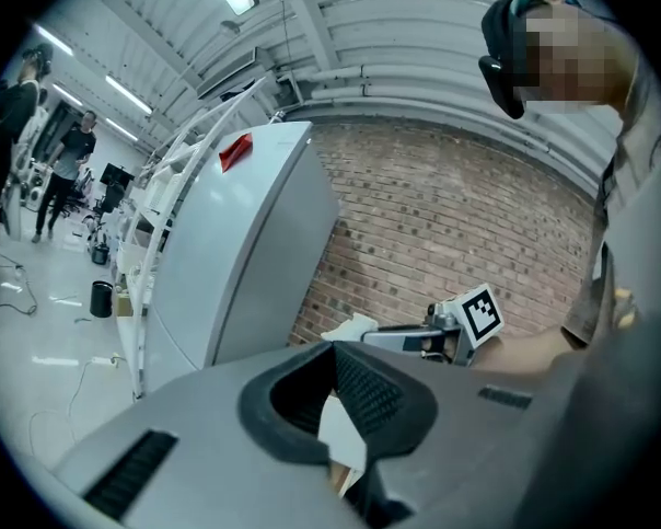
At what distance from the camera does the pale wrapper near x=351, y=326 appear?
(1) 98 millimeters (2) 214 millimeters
2

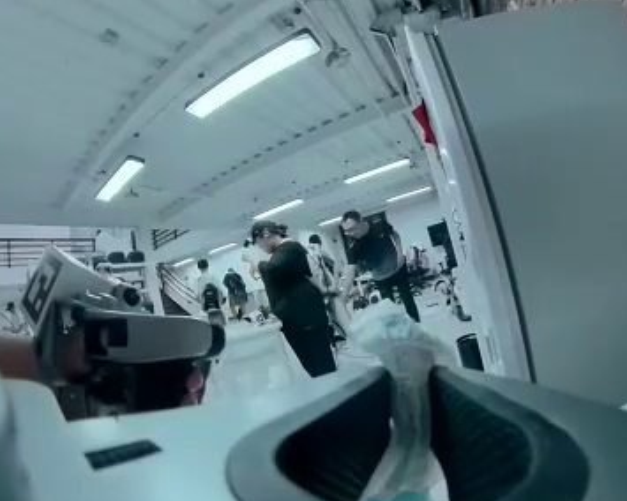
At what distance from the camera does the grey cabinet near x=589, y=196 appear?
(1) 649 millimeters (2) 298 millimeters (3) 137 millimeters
2

